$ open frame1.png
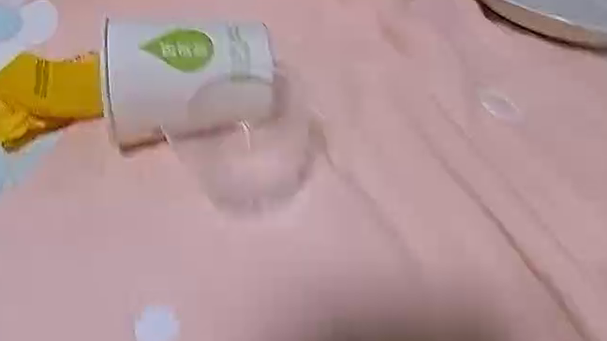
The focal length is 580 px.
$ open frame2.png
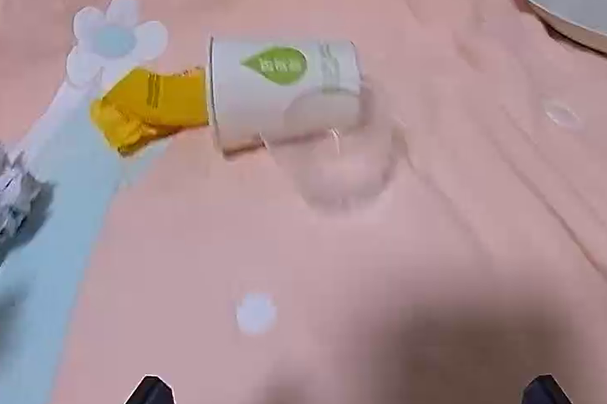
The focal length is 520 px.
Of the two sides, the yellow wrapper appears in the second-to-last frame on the left.
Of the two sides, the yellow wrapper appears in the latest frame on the left.
